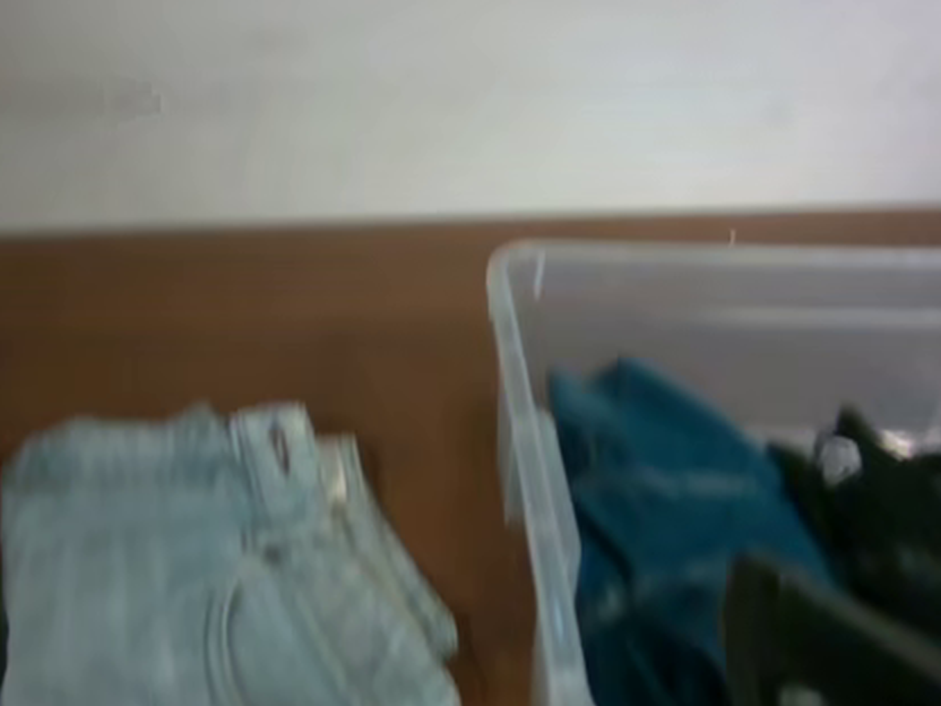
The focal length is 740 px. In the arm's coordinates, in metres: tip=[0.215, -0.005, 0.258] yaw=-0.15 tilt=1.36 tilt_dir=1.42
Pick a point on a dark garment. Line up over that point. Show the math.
Dark garment: pixel (684, 508)
Spot straight below the gripper: below the picture
Error right in the picture ≈ 0.153 m
Error up in the picture ≈ 0.171 m
Picture right, in the arm's axes = (cos(yaw), sin(yaw)) = (cos(-0.15), sin(-0.15)) = (0.989, -0.149)
Picture up, in the arm's axes = (-sin(yaw), cos(yaw)) = (0.149, 0.989)
Move = error right × picture right + error up × picture up = 0.153 × (0.989, -0.149) + 0.171 × (0.149, 0.989) = (0.177, 0.146) m
Goal = tip + move = (0.215, -0.005) + (0.177, 0.146) = (0.392, 0.141) m
Distance to move = √(0.177² + 0.146²) = 0.229 m
Lined up before the move (within 0.02 m)? 0.229 ≥ 0.02, so no
